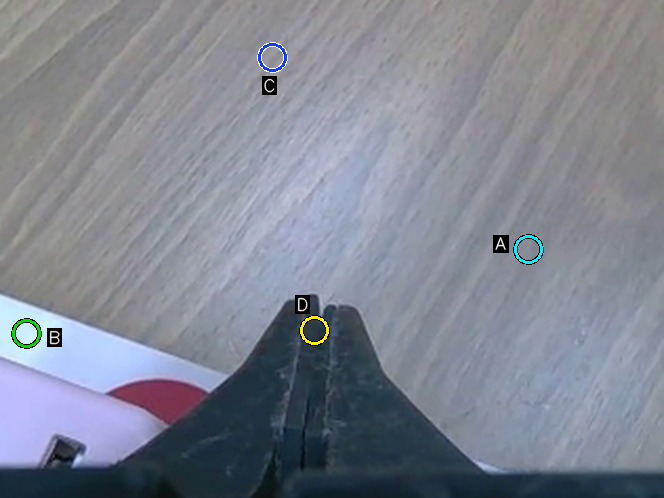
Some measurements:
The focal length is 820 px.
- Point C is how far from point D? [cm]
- 11 centimeters
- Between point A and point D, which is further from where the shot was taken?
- Point A
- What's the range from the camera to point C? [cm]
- 22 centimeters
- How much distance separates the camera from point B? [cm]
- 19 centimeters
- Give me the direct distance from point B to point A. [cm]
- 13 centimeters
